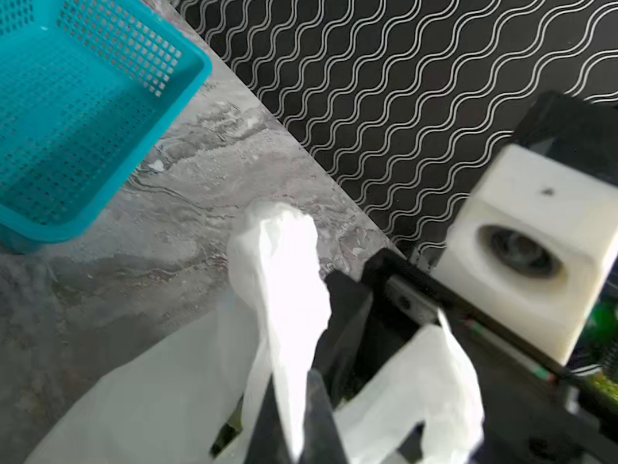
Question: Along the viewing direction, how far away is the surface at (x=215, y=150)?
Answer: 23.5 in

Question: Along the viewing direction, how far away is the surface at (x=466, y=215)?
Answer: 5.5 in

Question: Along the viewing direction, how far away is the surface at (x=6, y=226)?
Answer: 11.1 in

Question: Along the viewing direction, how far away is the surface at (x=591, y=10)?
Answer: 19.5 in

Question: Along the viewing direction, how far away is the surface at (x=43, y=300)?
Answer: 14.5 in

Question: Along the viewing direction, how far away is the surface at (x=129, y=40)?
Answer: 20.2 in

